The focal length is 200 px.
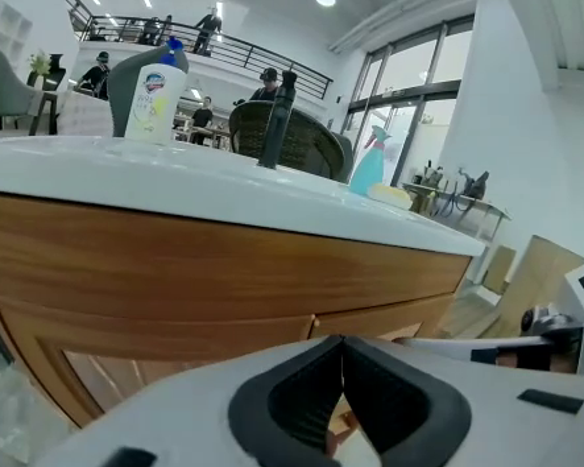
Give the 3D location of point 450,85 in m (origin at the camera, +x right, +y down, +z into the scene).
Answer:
(2.359, -2.435, 2.057)

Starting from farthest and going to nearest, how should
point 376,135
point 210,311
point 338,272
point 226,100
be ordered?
point 226,100 → point 376,135 → point 338,272 → point 210,311

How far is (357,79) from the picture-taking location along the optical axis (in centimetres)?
440.3

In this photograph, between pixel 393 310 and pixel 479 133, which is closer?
pixel 393 310

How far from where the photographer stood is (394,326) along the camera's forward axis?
0.220 m

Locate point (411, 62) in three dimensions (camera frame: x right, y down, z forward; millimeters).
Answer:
(2281, -3648, 2865)

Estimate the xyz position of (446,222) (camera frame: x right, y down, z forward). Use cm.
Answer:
(160.4, -12.5, 167.9)

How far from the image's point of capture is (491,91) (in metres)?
1.341

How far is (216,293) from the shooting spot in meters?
0.128

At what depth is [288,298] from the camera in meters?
0.148

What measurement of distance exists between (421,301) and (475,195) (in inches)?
62.81

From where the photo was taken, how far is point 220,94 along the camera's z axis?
195.46 inches

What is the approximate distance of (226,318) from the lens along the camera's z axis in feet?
0.450

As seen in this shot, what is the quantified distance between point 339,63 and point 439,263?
7.337 metres

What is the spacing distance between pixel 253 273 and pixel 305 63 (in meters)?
6.972

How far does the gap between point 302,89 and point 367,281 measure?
6.681 m

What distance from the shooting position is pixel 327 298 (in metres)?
0.161

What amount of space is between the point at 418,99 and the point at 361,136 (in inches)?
62.31

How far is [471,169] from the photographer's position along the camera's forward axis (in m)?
1.663

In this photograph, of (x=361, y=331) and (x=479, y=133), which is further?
(x=479, y=133)

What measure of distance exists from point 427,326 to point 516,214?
2180 millimetres

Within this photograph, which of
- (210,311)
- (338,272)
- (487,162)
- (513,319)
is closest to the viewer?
(210,311)
